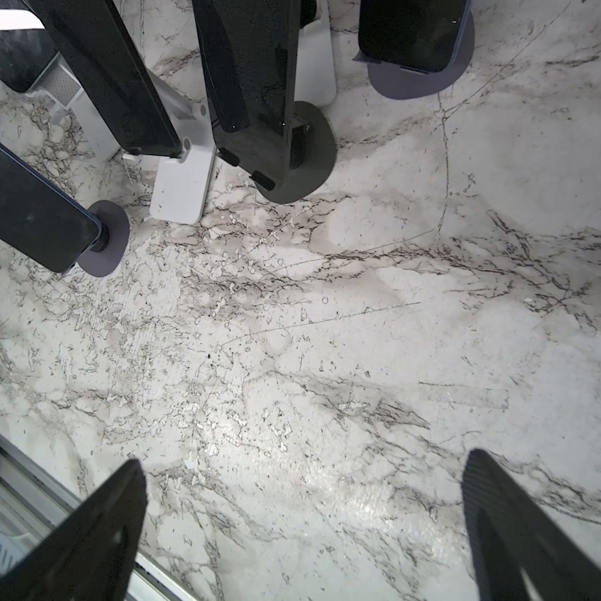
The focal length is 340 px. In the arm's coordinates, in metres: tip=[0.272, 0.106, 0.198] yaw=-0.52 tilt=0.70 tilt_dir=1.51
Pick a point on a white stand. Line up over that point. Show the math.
White stand: at (316, 88)
Going straight down, the gripper lands at: (363, 389)
Gap right in the picture ≈ -0.030 m
Gap up in the picture ≈ 0.246 m
Picture right, in the arm's axes = (cos(yaw), sin(yaw)) = (cos(-0.52), sin(-0.52)) = (0.868, -0.497)
Picture up, in the arm's axes = (-sin(yaw), cos(yaw)) = (0.497, 0.868)
Move = gap right × picture right + gap up × picture up = -0.030 × (0.868, -0.497) + 0.246 × (0.497, 0.868) = (0.096, 0.228) m
Target = tip + move = (0.272, 0.106) + (0.096, 0.228) = (0.368, 0.334) m
Length of the move = √(0.096² + 0.228²) = 0.247 m
Already lined up (within 0.02 m)? 0.247 ≥ 0.02, so no
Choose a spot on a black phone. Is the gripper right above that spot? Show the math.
Black phone: at (15, 53)
Going straight down, the gripper lands at: (363, 389)
Gap right in the picture ≈ -0.315 m
Gap up in the picture ≈ 0.302 m
Picture right, in the arm's axes = (cos(yaw), sin(yaw)) = (cos(-0.52), sin(-0.52)) = (0.868, -0.497)
Picture up, in the arm's axes = (-sin(yaw), cos(yaw)) = (0.497, 0.868)
Move = gap right × picture right + gap up × picture up = -0.315 × (0.868, -0.497) + 0.302 × (0.497, 0.868) = (-0.123, 0.419) m
Target = tip + move = (0.272, 0.106) + (-0.123, 0.419) = (0.149, 0.525) m
Length of the move = √((-0.123)² + 0.419²) = 0.437 m
Lined up (within 0.02 m)? 0.437 ≥ 0.02, so no
